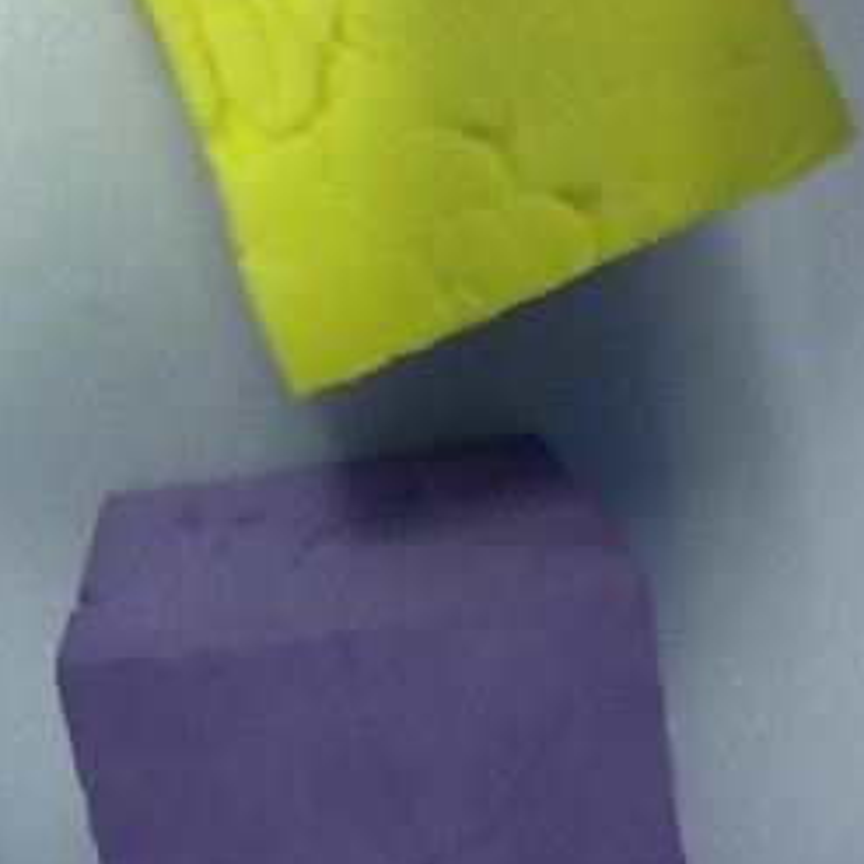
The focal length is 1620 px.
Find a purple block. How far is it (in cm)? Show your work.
Pixel: (362, 694)
Endpoints: (102, 858), (667, 758)
Span in the image = √((667 − 102)² + (858 − 758)²) = 574 px
Actual span ≈ 5.6 cm
Distance from the camera = focal length × actual span / span in the image = 1620 × 5.6 / 574 = 15.8 cm
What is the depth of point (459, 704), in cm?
15.6
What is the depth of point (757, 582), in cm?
21.6
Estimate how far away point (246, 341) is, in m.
0.21
